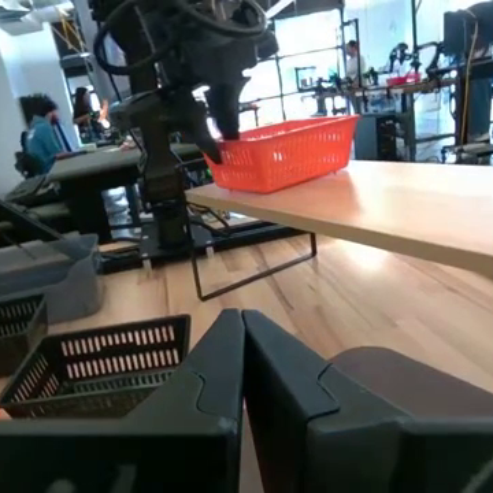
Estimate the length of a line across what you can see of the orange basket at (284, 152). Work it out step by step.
True size ≈ 15.8 cm
Opposite edges: (212, 174), (352, 135)
Size in pixels = √((352 − 212)² + (174 − 135)²) = 145 px
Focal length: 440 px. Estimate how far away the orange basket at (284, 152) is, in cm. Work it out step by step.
Distance = focal length × true size / size in pixels = 440 × 15.8 / 145 = 47.9 cm
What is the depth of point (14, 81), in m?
4.187
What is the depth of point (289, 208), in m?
0.384
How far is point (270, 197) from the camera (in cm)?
43.5
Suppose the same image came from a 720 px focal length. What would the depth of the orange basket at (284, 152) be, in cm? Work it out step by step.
Distance = focal length × true size / size in pixels = 720 × 15.8 / 145 = 78.5 cm
